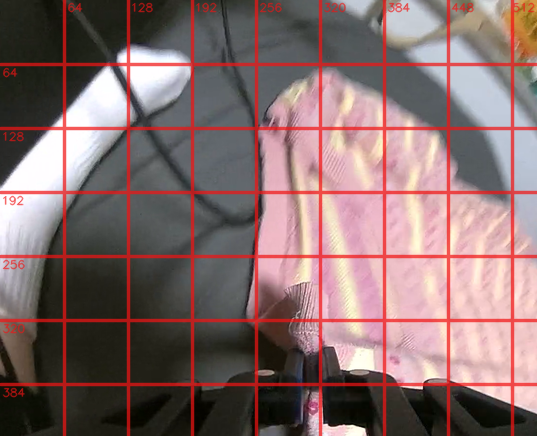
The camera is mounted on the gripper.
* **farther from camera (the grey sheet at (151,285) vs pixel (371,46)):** pixel (371,46)
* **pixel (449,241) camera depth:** 35.7 cm
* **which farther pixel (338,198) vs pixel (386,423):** pixel (338,198)
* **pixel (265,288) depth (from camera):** 22.0 cm
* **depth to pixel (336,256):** 26.0 cm
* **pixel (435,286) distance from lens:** 31.4 cm
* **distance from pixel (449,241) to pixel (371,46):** 35.6 cm
